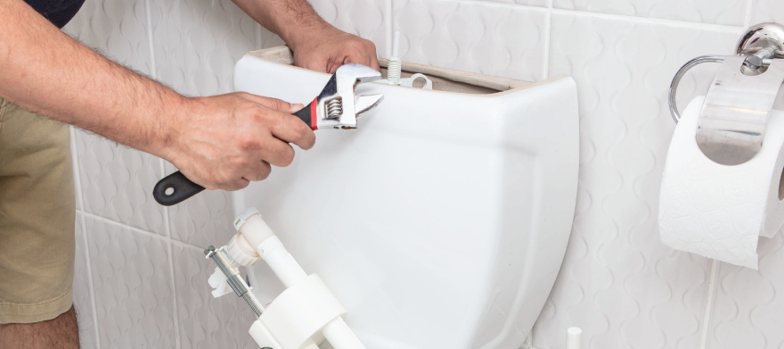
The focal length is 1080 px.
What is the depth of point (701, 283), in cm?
101.5
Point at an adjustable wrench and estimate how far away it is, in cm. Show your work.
Location: (314, 115)
Edges: (156, 199), (380, 78)
Span in the image = sqrt((380 - 156)^2 + (199 - 78)^2) = 255 px
True span ≈ 22.3 cm
Depth = focal length * true span / span in the image = 1080 * 22.3 / 255 = 94.4 cm
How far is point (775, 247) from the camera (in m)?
0.965
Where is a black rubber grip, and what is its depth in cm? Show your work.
Location: (191, 187)
Edges: (156, 200), (313, 112)
Span in the image = sqrt((313 - 156)^2 + (200 - 112)^2) = 180 px
True span ≈ 16.5 cm
Depth = focal length * true span / span in the image = 1080 * 16.5 / 180 = 99.0 cm
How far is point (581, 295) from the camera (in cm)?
108.8
